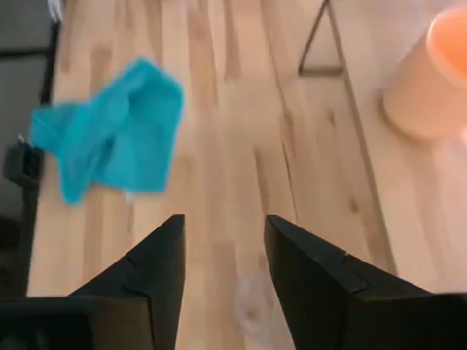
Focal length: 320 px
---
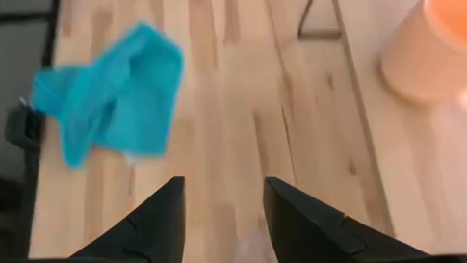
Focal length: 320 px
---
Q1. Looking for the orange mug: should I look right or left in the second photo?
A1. right

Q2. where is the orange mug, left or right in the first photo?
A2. right

